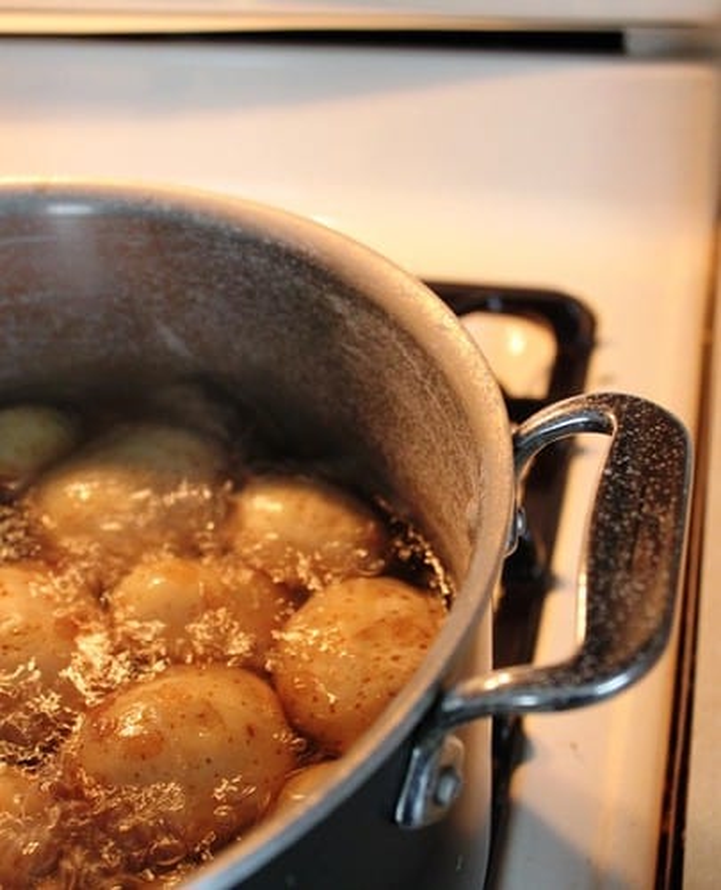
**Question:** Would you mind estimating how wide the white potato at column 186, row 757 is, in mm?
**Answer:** 60 mm or so.

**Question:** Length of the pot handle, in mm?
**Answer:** Around 107 mm long.

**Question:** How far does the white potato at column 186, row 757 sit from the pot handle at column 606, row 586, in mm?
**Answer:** They're about 140 mm apart.

